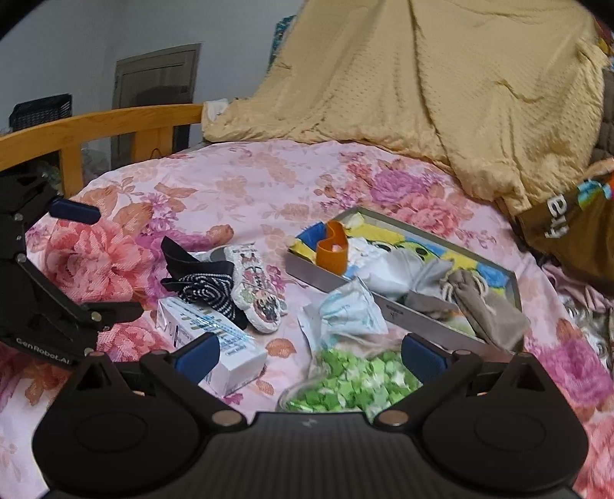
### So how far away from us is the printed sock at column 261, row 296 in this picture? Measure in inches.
Roughly 11.6 in.

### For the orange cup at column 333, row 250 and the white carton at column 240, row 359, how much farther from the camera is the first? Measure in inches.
Roughly 6.6 in.

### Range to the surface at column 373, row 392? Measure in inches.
Roughly 8.4 in.

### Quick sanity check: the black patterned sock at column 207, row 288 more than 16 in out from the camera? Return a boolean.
False

